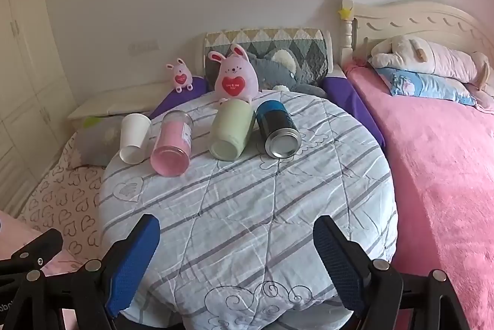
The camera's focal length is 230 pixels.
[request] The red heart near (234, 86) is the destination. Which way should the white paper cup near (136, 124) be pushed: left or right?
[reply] right
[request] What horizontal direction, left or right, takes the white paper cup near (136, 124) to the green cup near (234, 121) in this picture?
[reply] right
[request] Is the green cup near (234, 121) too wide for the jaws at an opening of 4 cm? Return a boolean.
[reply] true
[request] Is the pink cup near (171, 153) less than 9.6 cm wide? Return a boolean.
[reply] true
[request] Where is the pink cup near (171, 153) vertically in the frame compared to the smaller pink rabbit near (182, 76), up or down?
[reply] down
